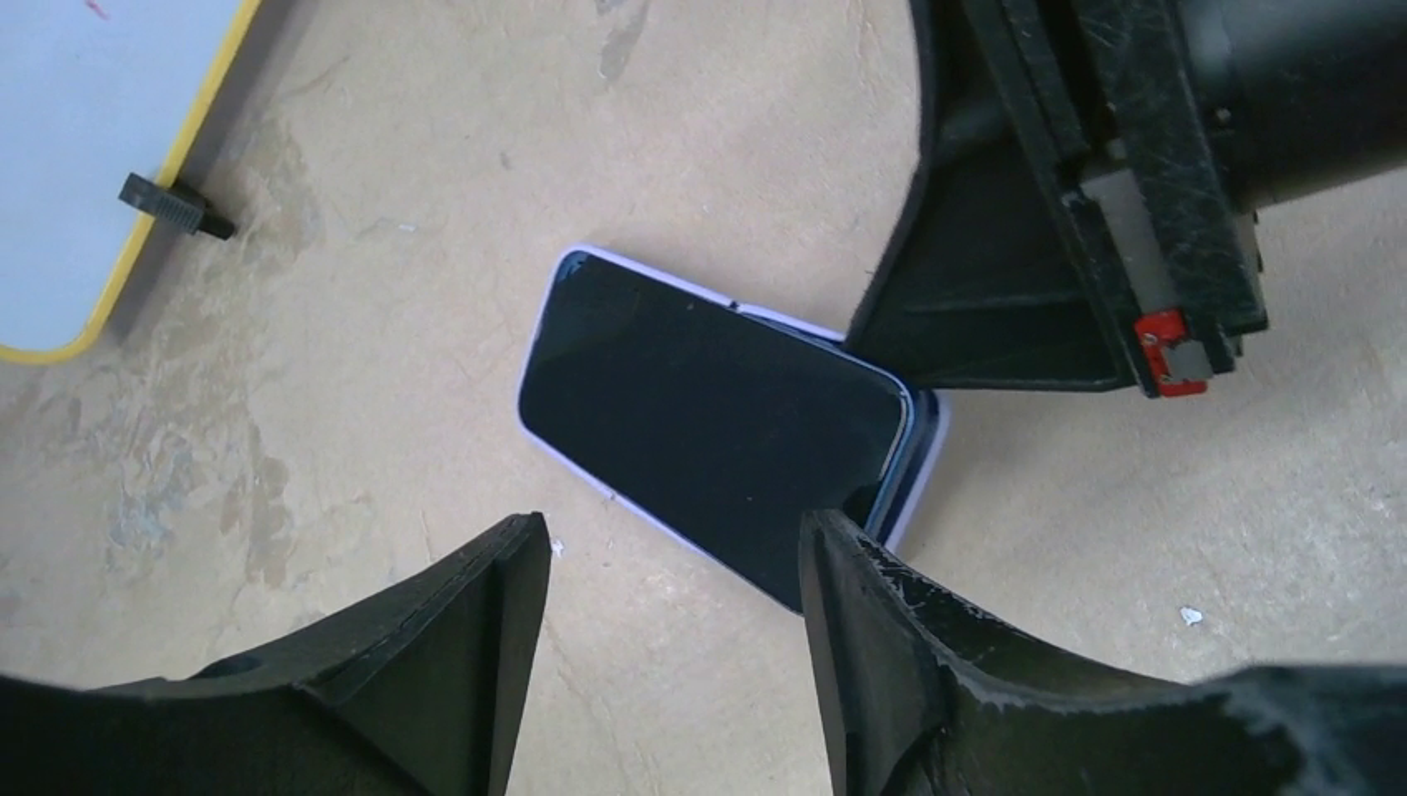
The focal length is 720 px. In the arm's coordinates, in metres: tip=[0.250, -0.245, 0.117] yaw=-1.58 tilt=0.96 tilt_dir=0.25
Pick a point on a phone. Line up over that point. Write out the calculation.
Phone: pixel (701, 402)
Where the gripper would land: (757, 509)
Gap right in the image ≈ -0.019 m
Gap up in the image ≈ 0.032 m
Image right, in the arm's axes = (cos(yaw), sin(yaw)) = (cos(-1.58), sin(-1.58)) = (-0.009, -1.000)
Image up, in the arm's axes = (-sin(yaw), cos(yaw)) = (1.000, -0.009)
Move = gap right × image right + gap up × image up = -0.019 × (-0.009, -1.000) + 0.032 × (1.000, -0.009) = (0.032, 0.019) m
Target = tip + move = (0.250, -0.245) + (0.032, 0.019) = (0.282, -0.226) m
Distance to move = √(0.032² + 0.019²) = 0.037 m
Lined up to begin with (within 0.02 m)? 0.037 ≥ 0.02, so no
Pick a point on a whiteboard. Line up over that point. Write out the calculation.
Whiteboard: pixel (115, 65)
Where the gripper would land: (757, 509)
Gap right in the image ≈ -0.270 m
Gap up in the image ≈ 0.175 m
Image right, in the arm's axes = (cos(yaw), sin(yaw)) = (cos(-1.58), sin(-1.58)) = (-0.009, -1.000)
Image up, in the arm's axes = (-sin(yaw), cos(yaw)) = (1.000, -0.009)
Move = gap right × image right + gap up × image up = -0.270 × (-0.009, -1.000) + 0.175 × (1.000, -0.009) = (0.177, 0.268) m
Target = tip + move = (0.250, -0.245) + (0.177, 0.268) = (0.427, 0.023) m
Distance to move = √(0.177² + 0.268²) = 0.321 m
Lined up to begin with (within 0.02 m)? 0.321 ≥ 0.02, so no
